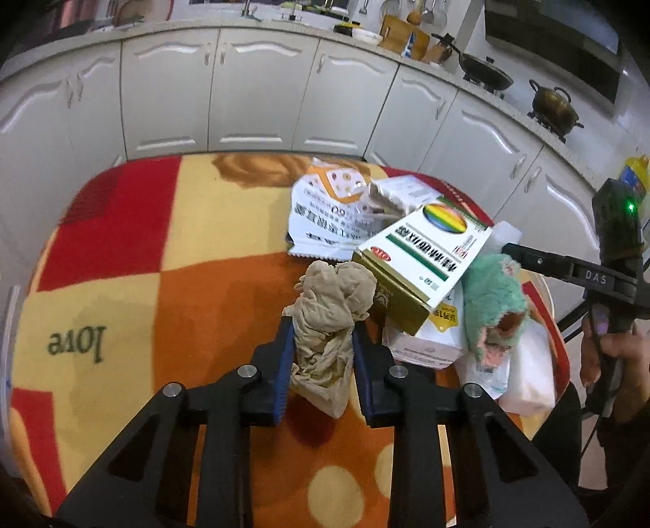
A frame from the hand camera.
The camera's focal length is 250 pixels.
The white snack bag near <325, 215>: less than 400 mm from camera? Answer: yes
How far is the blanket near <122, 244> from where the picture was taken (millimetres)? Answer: 152 mm
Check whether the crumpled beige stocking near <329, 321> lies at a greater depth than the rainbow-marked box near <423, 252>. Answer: no
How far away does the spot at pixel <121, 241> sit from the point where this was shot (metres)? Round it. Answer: 0.15 m
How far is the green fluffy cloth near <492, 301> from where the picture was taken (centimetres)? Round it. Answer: 10 cm
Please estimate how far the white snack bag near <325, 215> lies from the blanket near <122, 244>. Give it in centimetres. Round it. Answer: 17 cm
